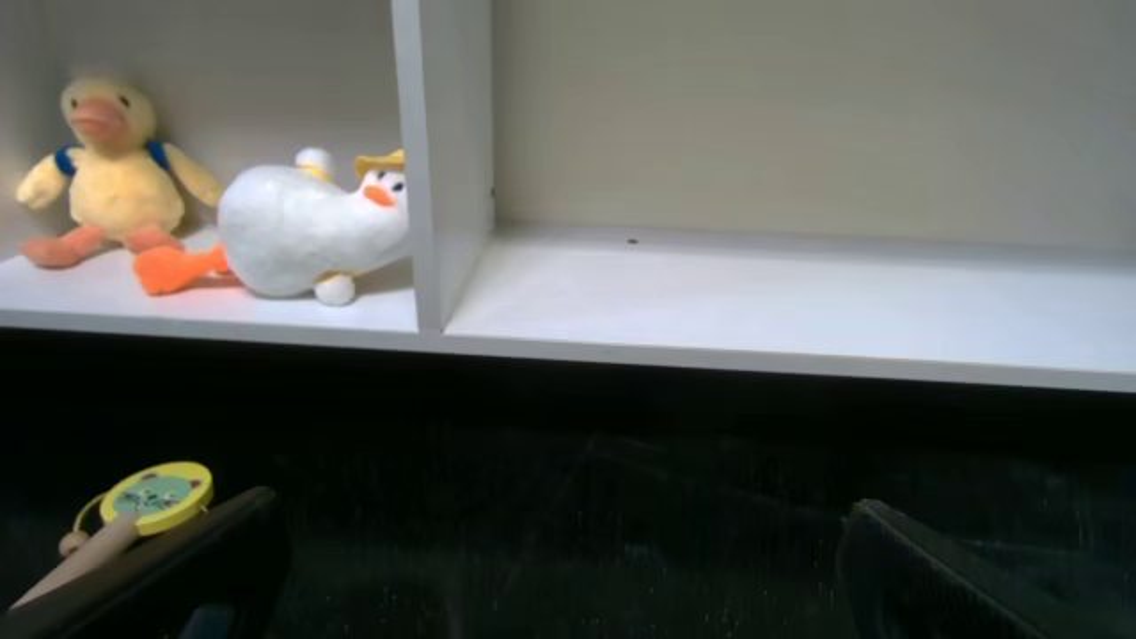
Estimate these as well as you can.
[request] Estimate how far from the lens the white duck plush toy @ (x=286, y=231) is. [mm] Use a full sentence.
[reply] The distance between the lens and the white duck plush toy @ (x=286, y=231) is 310 mm.
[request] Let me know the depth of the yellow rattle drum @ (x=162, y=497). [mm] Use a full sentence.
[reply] The picture puts the yellow rattle drum @ (x=162, y=497) at a depth of 298 mm.
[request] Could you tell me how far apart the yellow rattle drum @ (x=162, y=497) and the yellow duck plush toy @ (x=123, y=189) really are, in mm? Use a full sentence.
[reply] The 3D distance between the yellow rattle drum @ (x=162, y=497) and the yellow duck plush toy @ (x=123, y=189) comes to 210 mm.
